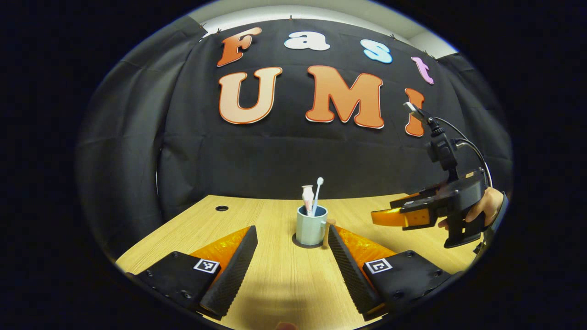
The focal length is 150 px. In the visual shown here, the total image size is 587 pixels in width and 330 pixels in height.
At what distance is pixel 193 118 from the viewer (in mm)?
570

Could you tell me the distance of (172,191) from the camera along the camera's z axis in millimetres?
520

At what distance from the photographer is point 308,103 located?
1.968 feet

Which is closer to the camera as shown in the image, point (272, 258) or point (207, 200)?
point (272, 258)

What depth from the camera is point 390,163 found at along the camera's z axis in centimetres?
68.7

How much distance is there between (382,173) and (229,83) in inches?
38.06

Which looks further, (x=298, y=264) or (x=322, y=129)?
(x=322, y=129)

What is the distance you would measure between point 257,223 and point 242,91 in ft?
2.151

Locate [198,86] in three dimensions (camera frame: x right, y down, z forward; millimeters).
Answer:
(-502, -493, 530)

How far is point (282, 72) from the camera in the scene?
0.549 m

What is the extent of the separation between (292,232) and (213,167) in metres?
0.523

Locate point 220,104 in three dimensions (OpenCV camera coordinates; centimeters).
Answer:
(-36.2, -35.8, 59.1)

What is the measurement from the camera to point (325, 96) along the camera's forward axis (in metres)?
0.583

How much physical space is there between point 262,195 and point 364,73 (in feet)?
2.963

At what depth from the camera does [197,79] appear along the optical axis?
0.505m

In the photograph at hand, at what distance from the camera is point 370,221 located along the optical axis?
492mm

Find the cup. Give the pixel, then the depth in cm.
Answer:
[310, 225], 35.8 cm
